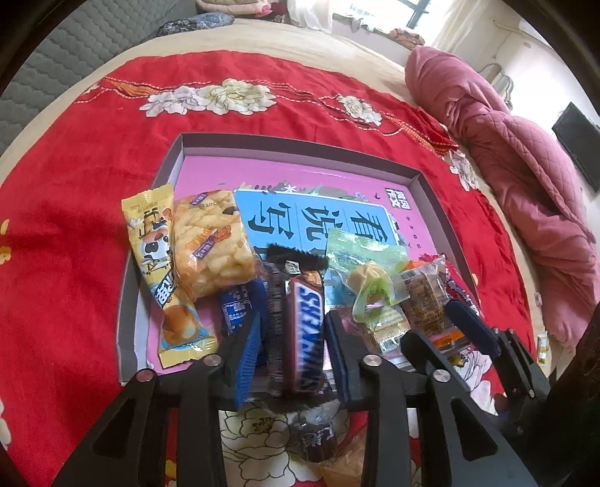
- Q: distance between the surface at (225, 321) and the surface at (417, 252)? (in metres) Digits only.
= 0.205
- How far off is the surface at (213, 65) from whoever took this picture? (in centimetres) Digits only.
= 31.9
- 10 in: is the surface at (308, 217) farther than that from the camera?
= No
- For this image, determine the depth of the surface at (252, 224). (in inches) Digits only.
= 7.5
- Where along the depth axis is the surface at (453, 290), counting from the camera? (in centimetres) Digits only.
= 18.8
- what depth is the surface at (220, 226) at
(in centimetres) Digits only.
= 13.5
